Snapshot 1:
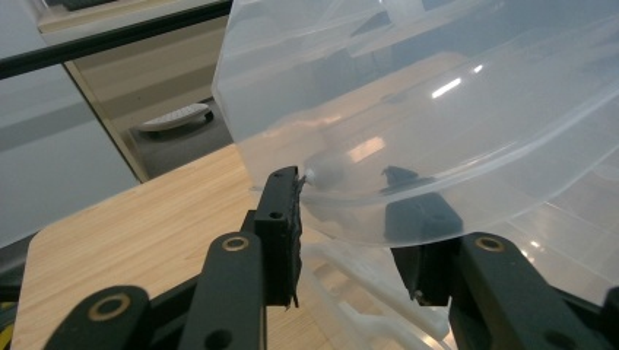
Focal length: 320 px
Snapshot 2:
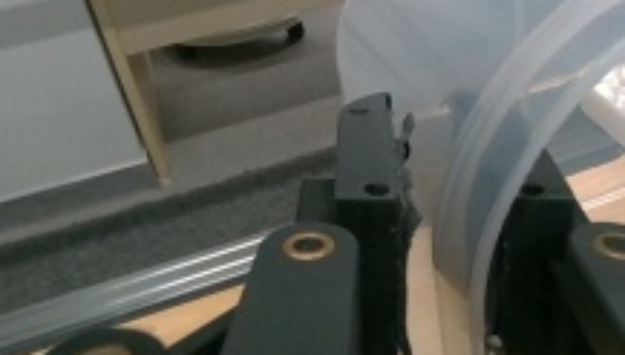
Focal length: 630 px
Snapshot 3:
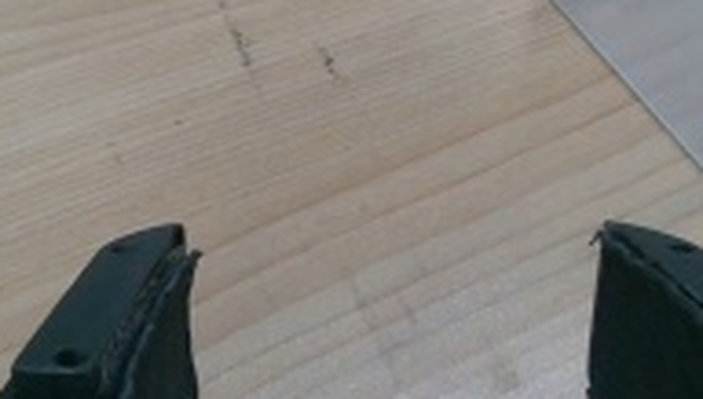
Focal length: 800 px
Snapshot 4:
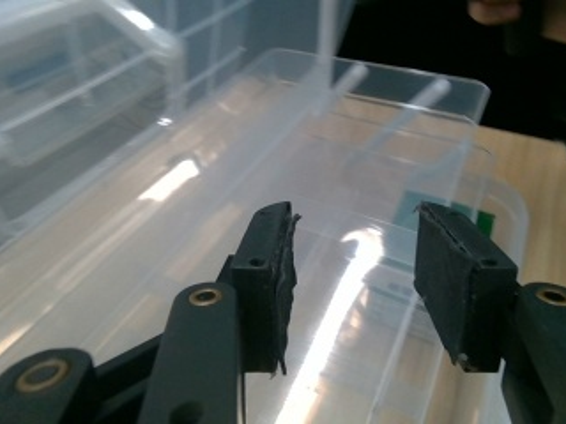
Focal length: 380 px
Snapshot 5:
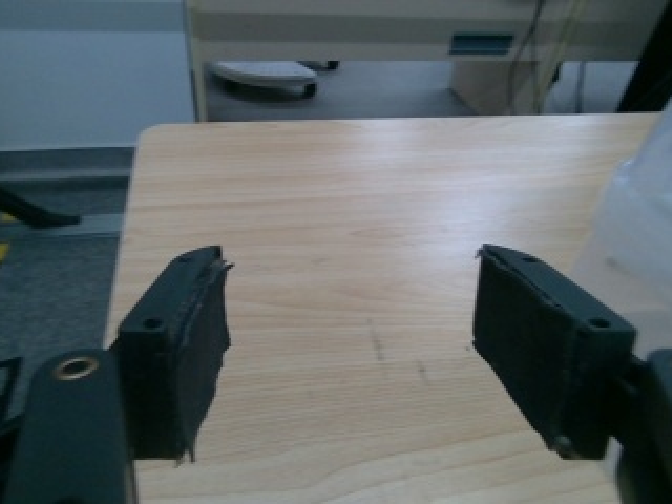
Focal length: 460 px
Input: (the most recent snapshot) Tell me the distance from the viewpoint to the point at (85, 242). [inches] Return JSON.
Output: {"answer_in": 43.1}
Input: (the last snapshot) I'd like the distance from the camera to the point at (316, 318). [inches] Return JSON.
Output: {"answer_in": 10.6}
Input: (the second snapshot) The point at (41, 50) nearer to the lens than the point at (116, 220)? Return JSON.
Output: {"answer": true}
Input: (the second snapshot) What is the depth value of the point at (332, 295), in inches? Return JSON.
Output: {"answer_in": 2.6}
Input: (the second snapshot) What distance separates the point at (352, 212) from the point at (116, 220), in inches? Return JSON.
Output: {"answer_in": 54.0}
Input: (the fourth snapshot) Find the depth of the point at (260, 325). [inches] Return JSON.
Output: {"answer_in": 3.1}
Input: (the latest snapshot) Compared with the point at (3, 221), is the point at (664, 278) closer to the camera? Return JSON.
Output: {"answer": true}
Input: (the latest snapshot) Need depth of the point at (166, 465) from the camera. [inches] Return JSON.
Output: {"answer_in": 7.7}
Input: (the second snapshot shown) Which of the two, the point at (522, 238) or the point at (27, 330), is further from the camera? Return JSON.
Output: {"answer": "point at (27, 330)"}
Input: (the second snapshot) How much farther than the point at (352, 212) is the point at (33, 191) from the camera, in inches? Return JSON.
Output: {"answer_in": 50.8}
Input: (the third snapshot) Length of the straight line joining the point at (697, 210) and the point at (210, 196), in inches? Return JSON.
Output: {"answer_in": 4.6}
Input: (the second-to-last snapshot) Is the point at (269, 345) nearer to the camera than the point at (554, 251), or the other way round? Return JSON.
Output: {"answer": "point at (269, 345)"}
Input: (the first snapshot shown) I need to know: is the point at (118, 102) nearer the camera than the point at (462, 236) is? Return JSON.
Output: {"answer": false}
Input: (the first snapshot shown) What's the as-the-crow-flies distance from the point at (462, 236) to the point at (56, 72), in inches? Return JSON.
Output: {"answer_in": 53.1}
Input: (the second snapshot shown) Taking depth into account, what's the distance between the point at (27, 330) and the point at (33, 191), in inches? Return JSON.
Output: {"answer_in": 12.5}
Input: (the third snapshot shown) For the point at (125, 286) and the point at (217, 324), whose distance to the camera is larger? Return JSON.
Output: {"answer": "point at (217, 324)"}
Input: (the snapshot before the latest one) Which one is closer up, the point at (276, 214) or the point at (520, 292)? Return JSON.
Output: {"answer": "point at (520, 292)"}
